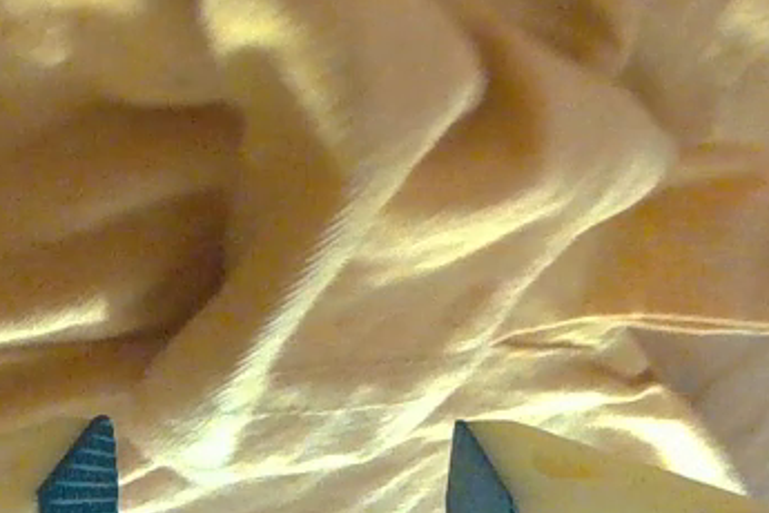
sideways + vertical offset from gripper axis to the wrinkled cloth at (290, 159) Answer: Right 0.1 cm; up 2.4 cm
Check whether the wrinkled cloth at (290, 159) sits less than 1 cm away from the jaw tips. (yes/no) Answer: No
